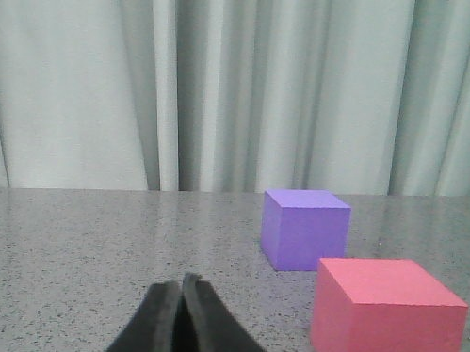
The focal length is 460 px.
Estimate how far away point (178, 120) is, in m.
0.662
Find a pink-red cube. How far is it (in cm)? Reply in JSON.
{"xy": [386, 327], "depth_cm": 24.0}
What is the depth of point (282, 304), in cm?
35.3
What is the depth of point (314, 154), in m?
0.696
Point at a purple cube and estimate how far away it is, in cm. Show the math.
Location: (304, 228)
Edges: (261, 230), (348, 230)
Apparent span = 348 - 261 = 87 px
Real span ~ 8.2 cm
Depth = focal length * real span / apparent span = 460 * 8.2 / 87 = 43.4 cm
